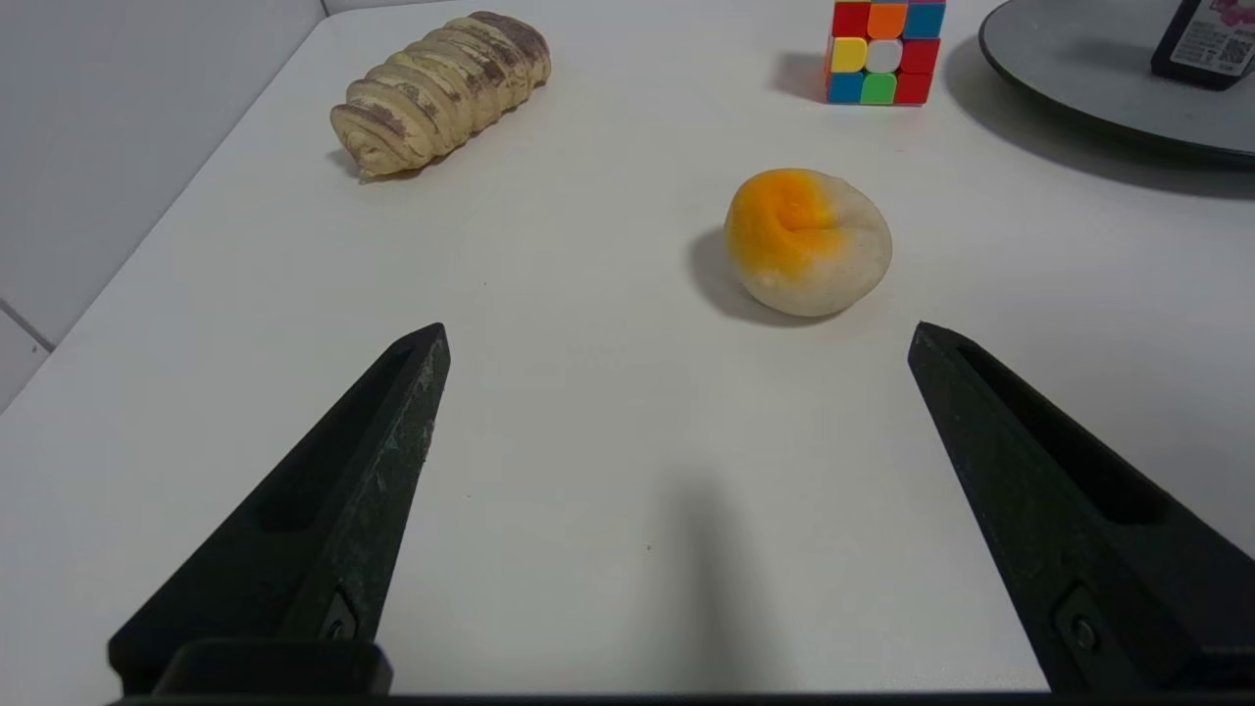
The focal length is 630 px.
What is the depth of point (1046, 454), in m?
0.086
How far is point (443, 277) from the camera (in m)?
0.283
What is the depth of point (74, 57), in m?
0.293
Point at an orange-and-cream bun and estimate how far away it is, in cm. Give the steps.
Location: (808, 236)
Edges: (728, 217), (886, 270)
Apparent span = √((886 − 728)² + (270 − 217)²) = 167 px
Physical span ≈ 6.2 cm
Distance from the camera = focal length × physical span ÷ apparent span = 630 × 6.2 ÷ 167 = 23.4 cm
